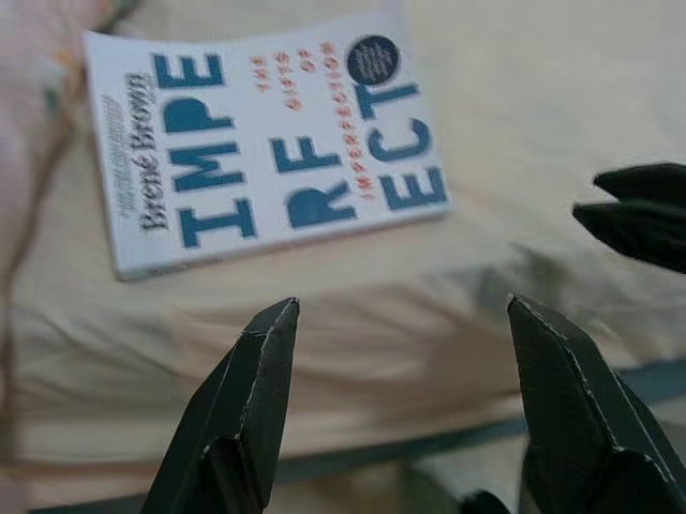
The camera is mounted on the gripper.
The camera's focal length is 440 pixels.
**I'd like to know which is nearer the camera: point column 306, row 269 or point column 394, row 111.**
Point column 306, row 269 is closest.

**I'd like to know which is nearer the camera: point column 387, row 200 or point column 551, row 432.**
Point column 551, row 432 is closest.

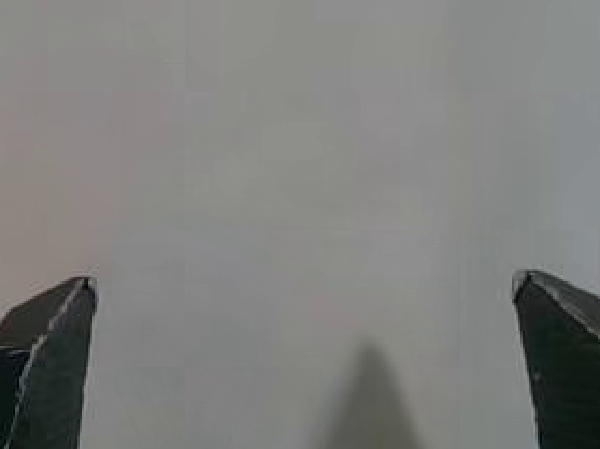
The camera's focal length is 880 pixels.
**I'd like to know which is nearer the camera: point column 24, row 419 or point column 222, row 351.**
Point column 24, row 419 is closest.

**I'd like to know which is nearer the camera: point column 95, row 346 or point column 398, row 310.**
Point column 95, row 346 is closest.

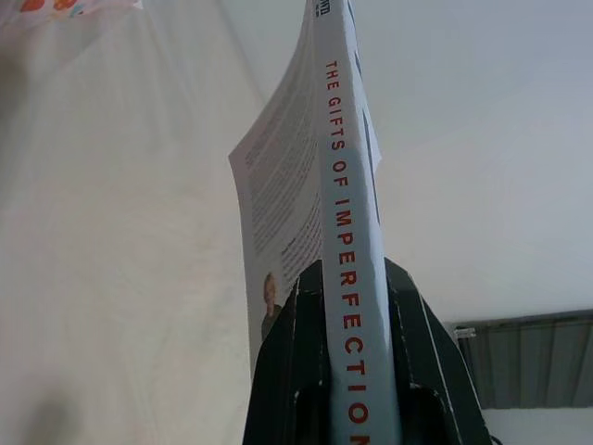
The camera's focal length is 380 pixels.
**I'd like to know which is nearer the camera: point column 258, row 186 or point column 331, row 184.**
Point column 331, row 184 is closest.

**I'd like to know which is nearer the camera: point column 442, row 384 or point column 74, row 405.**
Point column 442, row 384 is closest.

